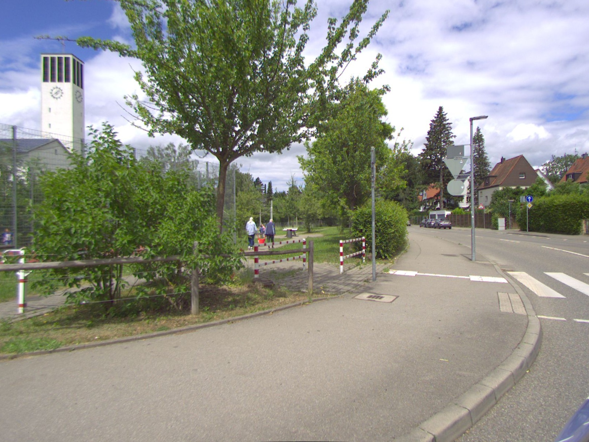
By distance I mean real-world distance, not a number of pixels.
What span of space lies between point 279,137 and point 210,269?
242cm

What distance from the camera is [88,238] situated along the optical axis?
437 centimetres

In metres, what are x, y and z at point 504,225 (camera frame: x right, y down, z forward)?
(25.14, 0.55, 42.89)

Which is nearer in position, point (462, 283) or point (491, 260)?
point (462, 283)

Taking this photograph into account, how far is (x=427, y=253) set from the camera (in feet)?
48.5

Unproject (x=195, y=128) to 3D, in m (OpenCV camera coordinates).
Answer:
(-2.02, -1.82, 7.53)

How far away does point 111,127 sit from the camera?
5.08m

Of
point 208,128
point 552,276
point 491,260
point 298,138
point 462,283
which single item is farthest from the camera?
point 491,260

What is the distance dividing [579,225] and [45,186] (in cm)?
3514

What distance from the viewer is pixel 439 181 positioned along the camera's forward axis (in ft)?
258

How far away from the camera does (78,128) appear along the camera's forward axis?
8039 centimetres

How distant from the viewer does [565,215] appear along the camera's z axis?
29.9m

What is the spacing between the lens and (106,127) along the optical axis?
203 inches

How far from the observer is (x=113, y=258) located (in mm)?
5250

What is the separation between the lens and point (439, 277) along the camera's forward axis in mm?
9419

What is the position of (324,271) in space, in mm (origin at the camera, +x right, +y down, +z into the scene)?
(872, 1395, 10555)

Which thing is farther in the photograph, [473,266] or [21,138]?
[21,138]

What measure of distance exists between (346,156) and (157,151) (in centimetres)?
1044

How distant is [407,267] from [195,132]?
7498 millimetres

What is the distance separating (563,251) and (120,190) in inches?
700

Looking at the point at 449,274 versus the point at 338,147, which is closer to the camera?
the point at 449,274

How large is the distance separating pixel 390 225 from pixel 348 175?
2447 mm

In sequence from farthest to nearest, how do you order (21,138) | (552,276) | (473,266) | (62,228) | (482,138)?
(482,138) > (21,138) > (473,266) > (552,276) > (62,228)
